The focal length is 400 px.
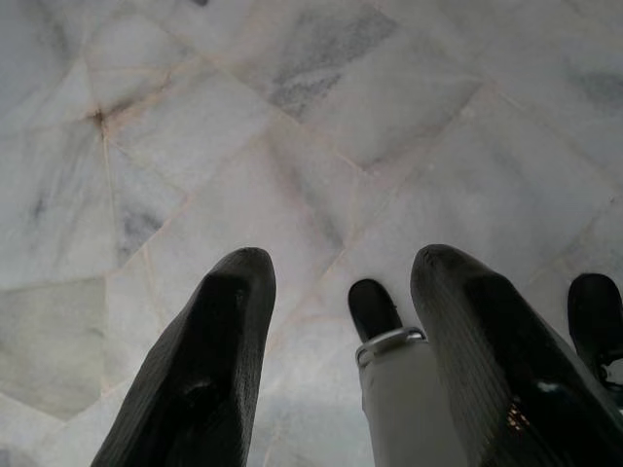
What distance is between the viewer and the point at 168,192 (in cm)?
74.5

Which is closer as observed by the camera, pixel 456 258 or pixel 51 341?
pixel 456 258

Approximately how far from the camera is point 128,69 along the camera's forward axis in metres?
0.805

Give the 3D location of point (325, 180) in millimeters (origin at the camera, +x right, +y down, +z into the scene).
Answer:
(16, -96, 699)

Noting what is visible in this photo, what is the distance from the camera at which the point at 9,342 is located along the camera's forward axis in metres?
0.775

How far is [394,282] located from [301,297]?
0.160 metres

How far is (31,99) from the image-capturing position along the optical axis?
2.758ft

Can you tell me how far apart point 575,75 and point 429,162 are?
28.0 centimetres

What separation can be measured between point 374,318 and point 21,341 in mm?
688

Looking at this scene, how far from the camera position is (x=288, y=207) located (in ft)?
2.309

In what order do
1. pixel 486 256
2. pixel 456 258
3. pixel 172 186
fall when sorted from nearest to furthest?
pixel 456 258 → pixel 486 256 → pixel 172 186

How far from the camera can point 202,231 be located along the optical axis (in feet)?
2.378

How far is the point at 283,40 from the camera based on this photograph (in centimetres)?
74.1

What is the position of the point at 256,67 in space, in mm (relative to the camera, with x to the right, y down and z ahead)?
(-114, -316, 744)

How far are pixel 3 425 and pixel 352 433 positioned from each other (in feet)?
2.208

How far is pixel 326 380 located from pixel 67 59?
847 mm

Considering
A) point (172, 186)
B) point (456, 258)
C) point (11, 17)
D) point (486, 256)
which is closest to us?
point (456, 258)

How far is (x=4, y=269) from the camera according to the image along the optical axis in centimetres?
79.4

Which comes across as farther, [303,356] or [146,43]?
[146,43]

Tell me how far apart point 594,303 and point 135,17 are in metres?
1.001

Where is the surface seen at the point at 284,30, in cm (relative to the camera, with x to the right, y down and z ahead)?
(-6.1, -38.6, 74.3)

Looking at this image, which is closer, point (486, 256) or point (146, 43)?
point (486, 256)

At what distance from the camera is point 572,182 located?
64.1 cm
